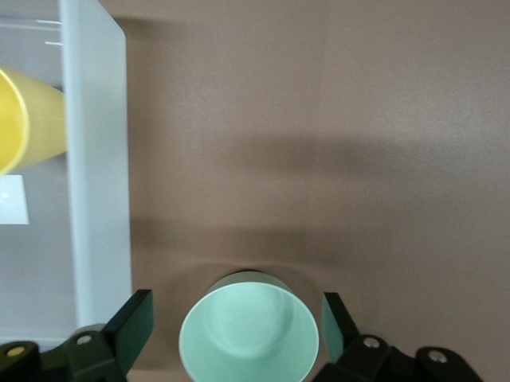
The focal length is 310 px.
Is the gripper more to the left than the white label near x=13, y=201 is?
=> no
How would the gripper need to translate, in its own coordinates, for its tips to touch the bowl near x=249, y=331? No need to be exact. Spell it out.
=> zero centimetres right, nine centimetres down and fourteen centimetres forward
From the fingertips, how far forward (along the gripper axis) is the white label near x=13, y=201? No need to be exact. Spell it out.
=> twelve centimetres
